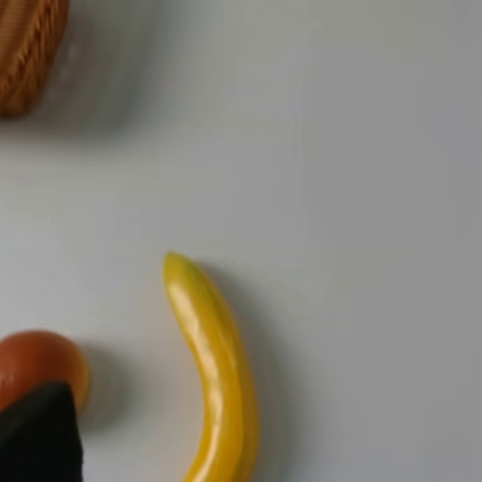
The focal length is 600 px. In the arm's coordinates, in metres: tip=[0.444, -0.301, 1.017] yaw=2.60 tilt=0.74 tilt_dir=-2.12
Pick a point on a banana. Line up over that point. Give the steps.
Banana: pixel (229, 446)
Spot straight below the gripper: (293, 446)
Gap right in the picture ~ -0.038 m
Gap up in the picture ~ -0.001 m
Picture right, in the arm's axes = (cos(yaw), sin(yaw)) = (cos(2.60), sin(2.60)) = (-0.857, 0.516)
Picture up, in the arm's axes = (-sin(yaw), cos(yaw)) = (-0.516, -0.857)
Move = gap right * picture right + gap up * picture up = -0.038 * (-0.857, 0.516) + (-0.001) * (-0.516, -0.857) = (0.033, -0.019) m
Target = tip + move = (0.444, -0.301) + (0.033, -0.019) = (0.477, -0.320) m
Length of the move = sqrt(0.033**2 + (-0.019)**2) = 0.038 m
Lined up before moving (within 0.02 m)? 0.038 >= 0.02, so no
